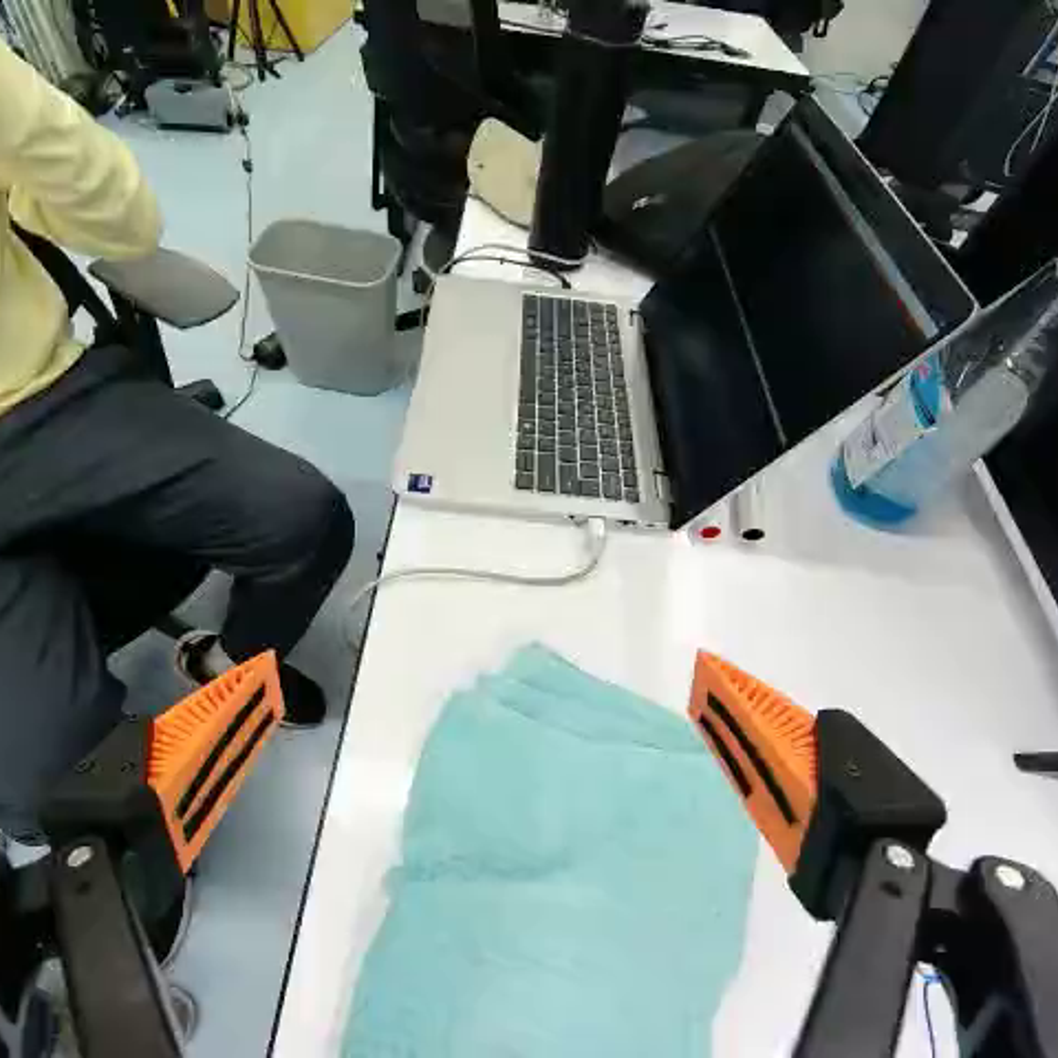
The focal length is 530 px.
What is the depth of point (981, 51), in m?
1.88
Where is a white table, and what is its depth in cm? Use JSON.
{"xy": [851, 684], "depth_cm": 37.0}
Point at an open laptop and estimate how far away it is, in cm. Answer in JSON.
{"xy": [580, 395], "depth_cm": 48.9}
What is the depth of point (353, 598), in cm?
120.8
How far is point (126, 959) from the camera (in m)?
0.09
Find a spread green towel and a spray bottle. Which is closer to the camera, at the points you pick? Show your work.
Spread green towel: at (558, 884), depth ≈ 26.1 cm
Spray bottle: at (933, 430), depth ≈ 37.8 cm
Compare the depths: 26.1 < 37.8
Answer: spread green towel
